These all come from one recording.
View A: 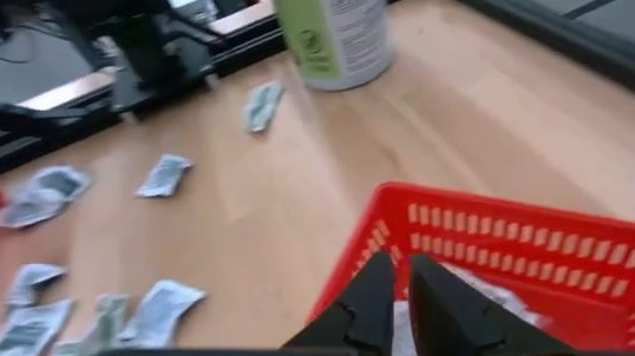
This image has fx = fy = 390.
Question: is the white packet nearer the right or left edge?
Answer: left

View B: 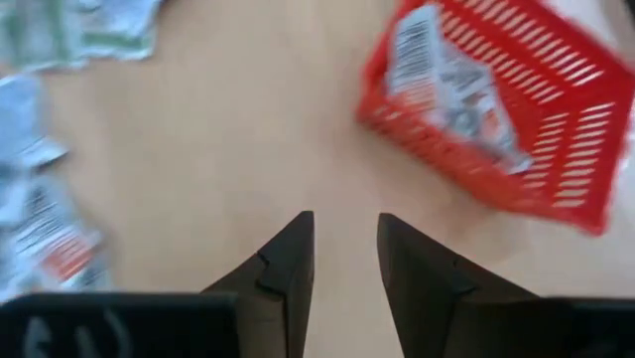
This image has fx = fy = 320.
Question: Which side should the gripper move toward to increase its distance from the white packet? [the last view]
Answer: right

